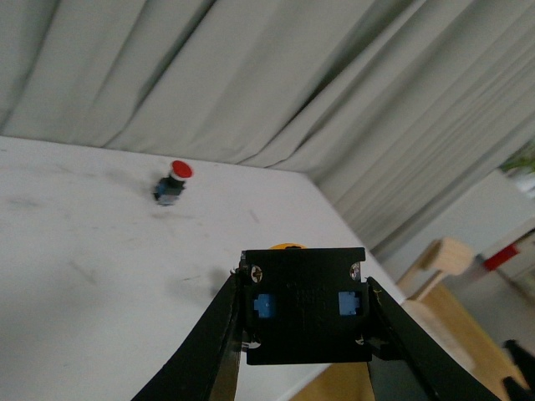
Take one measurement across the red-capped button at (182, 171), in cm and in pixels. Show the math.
Actual span ≈ 3.7 cm
Edge pixels: (172, 162), (190, 177)
Apparent span = √((190 - 172)² + (177 - 162)²) = 23 px
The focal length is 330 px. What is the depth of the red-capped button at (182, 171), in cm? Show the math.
Depth = focal length × actual span / apparent span = 330 × 3.7 / 23 = 53.1 cm
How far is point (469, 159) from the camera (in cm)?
127.4
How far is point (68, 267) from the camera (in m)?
0.388
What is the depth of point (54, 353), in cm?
32.1
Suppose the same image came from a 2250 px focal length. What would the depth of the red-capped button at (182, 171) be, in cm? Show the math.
Depth = focal length × actual span / apparent span = 2250 × 3.7 / 23 = 362.0 cm
